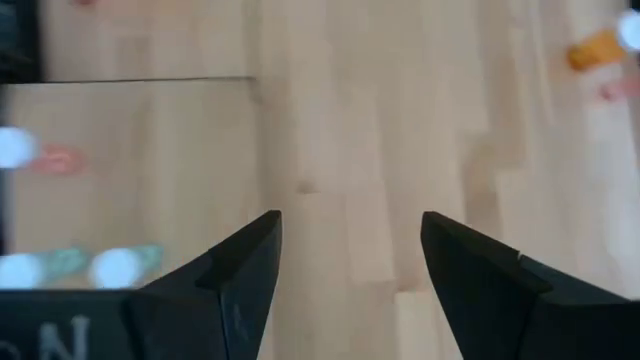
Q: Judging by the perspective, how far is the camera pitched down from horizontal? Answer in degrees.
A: roughly 78°
